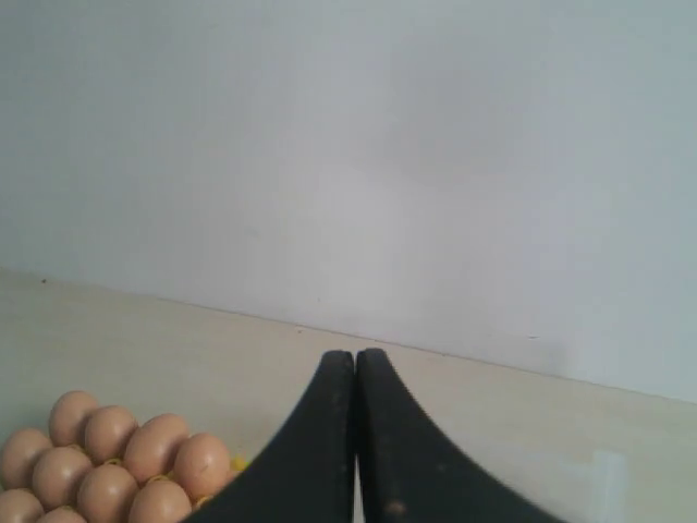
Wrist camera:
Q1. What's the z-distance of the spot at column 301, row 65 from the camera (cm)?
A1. 54 cm

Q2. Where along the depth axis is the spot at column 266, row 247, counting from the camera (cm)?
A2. 66 cm

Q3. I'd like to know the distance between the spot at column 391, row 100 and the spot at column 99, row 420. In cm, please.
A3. 38 cm

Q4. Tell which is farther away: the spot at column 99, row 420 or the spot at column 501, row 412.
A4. the spot at column 501, row 412

